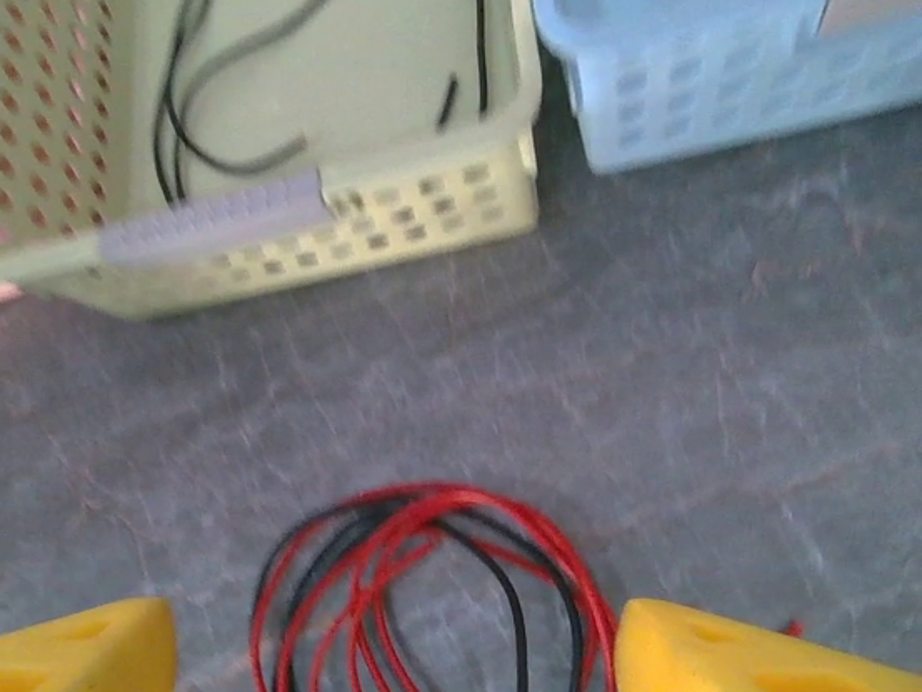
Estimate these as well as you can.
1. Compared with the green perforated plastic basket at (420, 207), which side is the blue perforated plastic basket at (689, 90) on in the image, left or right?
right
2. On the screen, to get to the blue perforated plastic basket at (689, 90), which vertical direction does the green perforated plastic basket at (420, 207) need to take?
up
